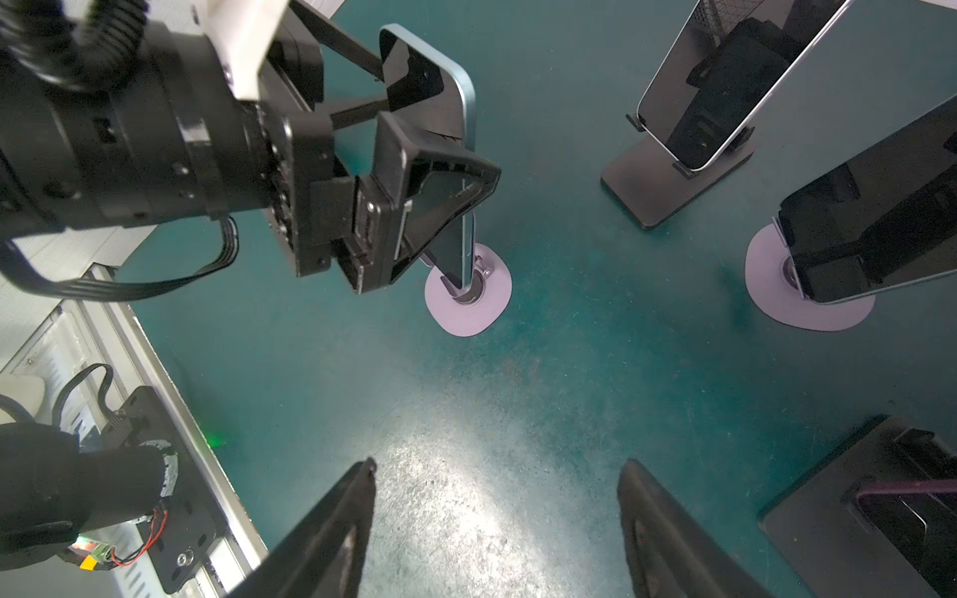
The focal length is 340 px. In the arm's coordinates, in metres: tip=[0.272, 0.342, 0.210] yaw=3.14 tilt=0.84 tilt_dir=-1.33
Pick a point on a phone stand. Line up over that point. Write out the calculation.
Phone stand: at (466, 320)
Spot straight below the gripper: (552, 436)
Gap right in the image ≈ -0.073 m
Gap up in the image ≈ 0.093 m
Image right, in the arm's axes = (cos(yaw), sin(yaw)) = (cos(3.14), sin(3.14)) = (-1.000, 0.002)
Image up, in the arm's axes = (-sin(yaw), cos(yaw)) = (-0.002, -1.000)
Move = gap right * image right + gap up * image up = -0.073 * (-1.000, 0.002) + 0.093 * (-0.002, -1.000) = (0.073, -0.093) m
Goal = tip + move = (0.272, 0.342) + (0.073, -0.093) = (0.345, 0.249) m
Distance to move = sqrt(0.073^2 + (-0.093)^2) = 0.118 m
Already lined up (within 0.02 m)? 0.118 >= 0.02, so no
